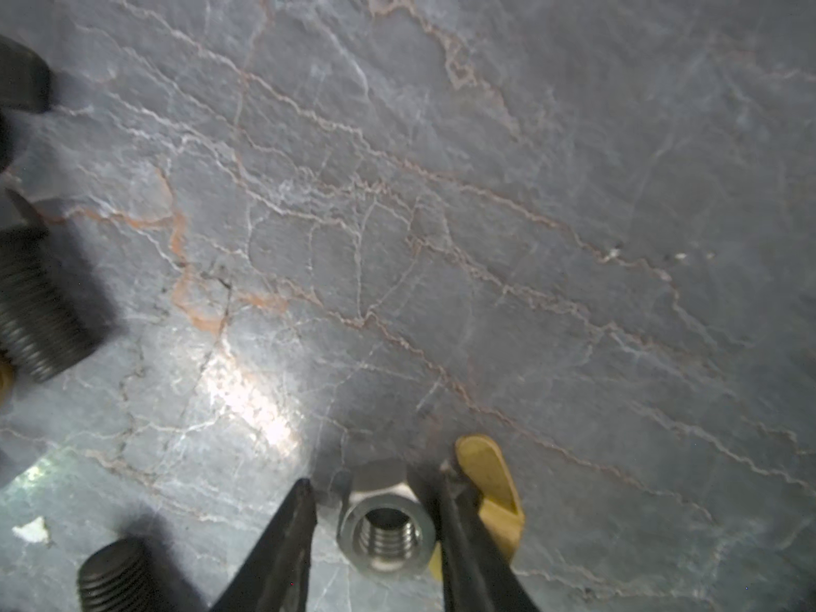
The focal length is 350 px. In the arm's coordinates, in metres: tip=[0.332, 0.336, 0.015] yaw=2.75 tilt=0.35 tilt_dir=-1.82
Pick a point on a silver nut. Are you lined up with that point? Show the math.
Silver nut: pixel (385, 531)
Where the gripper would land: (385, 505)
Error right in the picture ≈ 0.000 m
Error up in the picture ≈ -0.006 m
Picture right, in the arm's axes = (cos(yaw), sin(yaw)) = (cos(2.75), sin(2.75)) = (-0.924, 0.382)
Picture up, in the arm's axes = (-sin(yaw), cos(yaw)) = (-0.382, -0.924)
Move = error right * picture right + error up * picture up = 0.000 * (-0.924, 0.382) + (-0.006) * (-0.382, -0.924) = (0.002, 0.006) m
New position = tip + move = (0.332, 0.336) + (0.002, 0.006) = (0.334, 0.342) m
Distance to move = sqrt(0.002^2 + 0.006^2) = 0.006 m
Lined up (within 0.02 m)? 0.006 < 0.02, so yes
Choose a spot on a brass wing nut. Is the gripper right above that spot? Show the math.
Brass wing nut: pixel (491, 485)
Where the gripper would land: (385, 505)
Error right in the picture ≈ 0.028 m
Error up in the picture ≈ 0.008 m
Picture right, in the arm's axes = (cos(yaw), sin(yaw)) = (cos(2.75), sin(2.75)) = (-0.924, 0.382)
Picture up, in the arm's axes = (-sin(yaw), cos(yaw)) = (-0.382, -0.924)
Move = error right * picture right + error up * picture up = 0.028 * (-0.924, 0.382) + 0.008 * (-0.382, -0.924) = (-0.029, 0.003) m
New position = tip + move = (0.332, 0.336) + (-0.029, 0.003) = (0.303, 0.339) m
Distance to move = sqrt((-0.029)^2 + 0.003^2) = 0.029 m
Lined up (within 0.02 m)? 0.029 >= 0.02, so no
